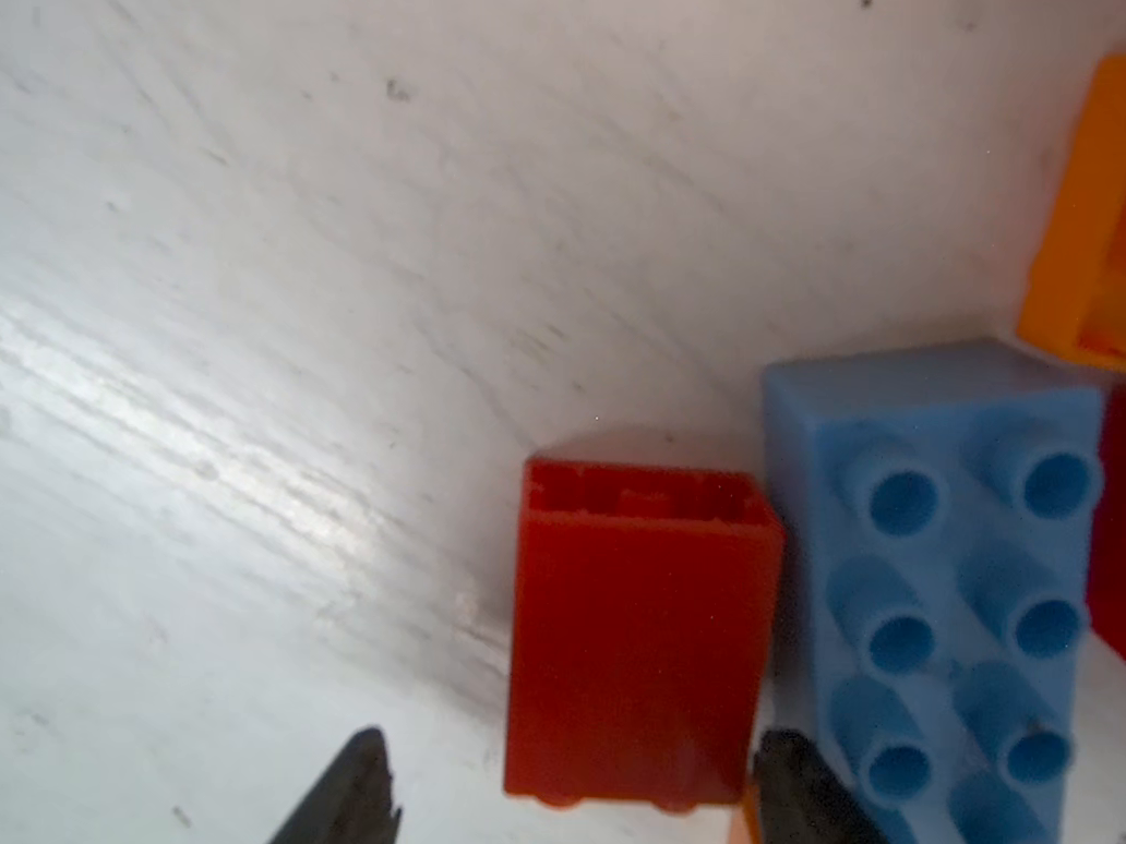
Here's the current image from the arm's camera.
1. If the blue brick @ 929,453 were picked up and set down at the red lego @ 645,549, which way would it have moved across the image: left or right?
left
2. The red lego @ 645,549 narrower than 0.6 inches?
No
